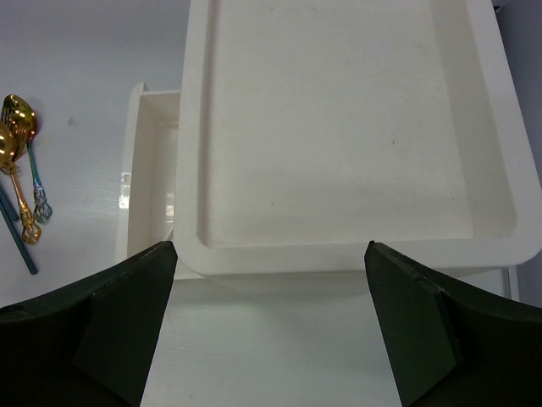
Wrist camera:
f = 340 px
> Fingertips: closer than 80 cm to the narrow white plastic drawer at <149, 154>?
Yes.
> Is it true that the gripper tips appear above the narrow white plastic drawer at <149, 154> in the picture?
No.
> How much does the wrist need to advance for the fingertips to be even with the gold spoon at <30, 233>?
Approximately 17.9 cm.
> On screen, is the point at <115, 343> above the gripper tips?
No.
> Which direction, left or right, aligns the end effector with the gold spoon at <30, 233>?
Left.
